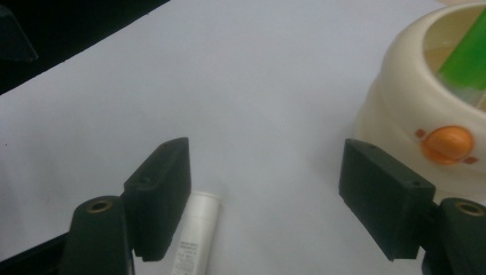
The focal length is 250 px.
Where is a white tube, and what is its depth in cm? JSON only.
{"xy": [201, 209], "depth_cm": 18.0}
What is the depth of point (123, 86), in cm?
28.3
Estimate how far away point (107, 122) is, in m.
0.262
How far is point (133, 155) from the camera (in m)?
0.238
